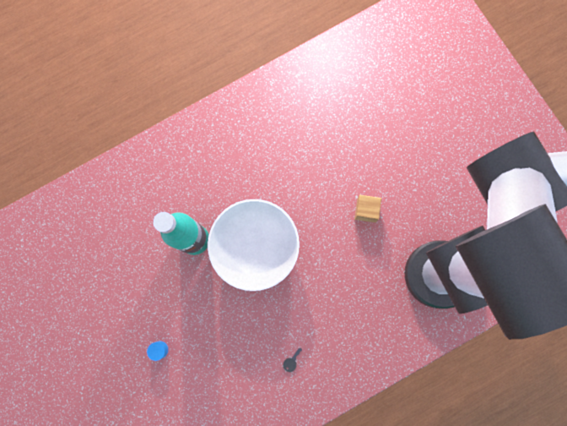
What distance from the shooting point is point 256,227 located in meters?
0.969

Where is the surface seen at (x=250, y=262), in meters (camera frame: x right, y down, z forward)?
(-0.064, 0.094, 0.959)

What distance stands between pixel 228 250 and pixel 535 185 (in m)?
0.549

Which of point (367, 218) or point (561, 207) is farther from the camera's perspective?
point (367, 218)

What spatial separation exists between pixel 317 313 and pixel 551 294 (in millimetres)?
530

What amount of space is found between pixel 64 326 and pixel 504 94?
97.2cm

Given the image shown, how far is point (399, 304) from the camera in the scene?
942mm

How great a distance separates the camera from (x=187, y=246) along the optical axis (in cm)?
84.5

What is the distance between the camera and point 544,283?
460 millimetres

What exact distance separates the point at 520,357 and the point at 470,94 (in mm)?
900

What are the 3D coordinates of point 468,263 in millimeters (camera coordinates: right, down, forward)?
(186, 50, 507)

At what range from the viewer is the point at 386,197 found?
97.7 cm

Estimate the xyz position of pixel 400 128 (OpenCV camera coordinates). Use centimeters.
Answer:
(23.1, -16.8, 100.0)

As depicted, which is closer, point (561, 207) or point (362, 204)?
point (561, 207)

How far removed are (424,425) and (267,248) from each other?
886 mm

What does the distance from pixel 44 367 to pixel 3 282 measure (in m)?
0.184

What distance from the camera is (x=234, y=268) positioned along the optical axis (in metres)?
0.947

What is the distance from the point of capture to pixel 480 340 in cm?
152.4

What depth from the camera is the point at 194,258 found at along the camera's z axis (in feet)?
3.176

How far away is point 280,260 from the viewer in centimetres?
94.9
